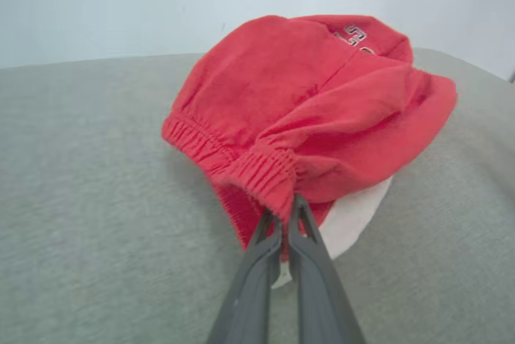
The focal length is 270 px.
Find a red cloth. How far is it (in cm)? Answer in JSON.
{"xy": [309, 111], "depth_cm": 15.1}
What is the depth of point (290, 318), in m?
0.135
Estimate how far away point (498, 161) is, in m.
0.259
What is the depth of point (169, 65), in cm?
31.3
